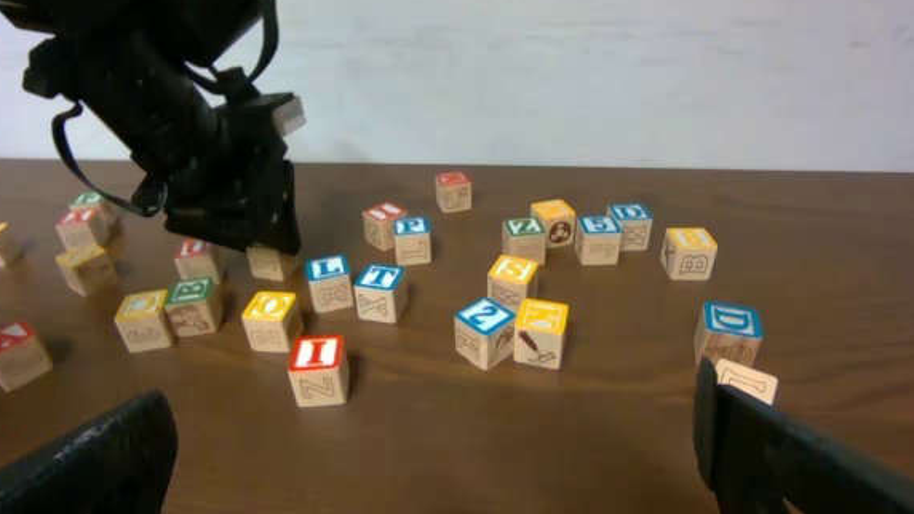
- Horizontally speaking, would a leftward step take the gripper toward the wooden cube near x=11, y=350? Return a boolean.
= true
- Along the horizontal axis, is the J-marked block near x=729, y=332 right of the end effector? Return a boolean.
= true
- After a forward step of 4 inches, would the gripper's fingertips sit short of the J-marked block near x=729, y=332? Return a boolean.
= true
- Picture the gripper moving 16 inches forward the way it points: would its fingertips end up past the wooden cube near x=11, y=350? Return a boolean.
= true
